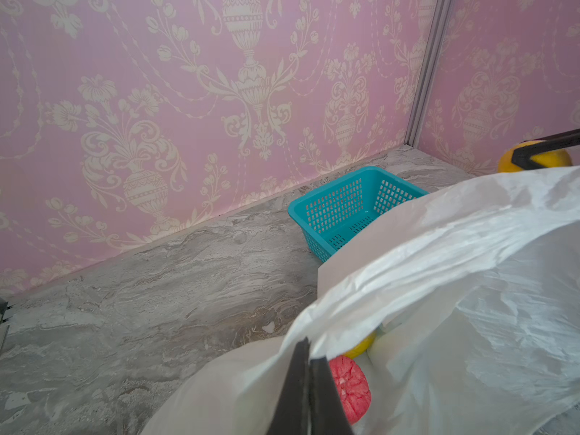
Operator: Camera-to-spot at pixel (155, 268) range (millimeters)?
Robot: approx. 543mm
Operator: Pick the nearer of the spot at pixel (376, 204) and the spot at pixel (123, 369).
Robot: the spot at pixel (123, 369)
Operator: What's the z-distance of the spot at pixel (241, 140) from the camera (millimeters)?
Robot: approx. 603mm
Operator: how far is the spot at pixel (306, 47) from the spot at pixel (294, 237) in real life
Report lengths in millimeters.
Robot: approx. 417mm
Operator: What's the camera's distance to the spot at pixel (127, 64) (millimeters)?
Robot: approx. 441mm
Operator: Let me know the depth of the spot at pixel (294, 237). Report lengths in millimeters.
Robot: approx. 572mm
Operator: I'd like to know the distance between the spot at pixel (241, 140) and the spot at pixel (127, 64). Report lengths in millimeters.
Robot: approx. 240mm
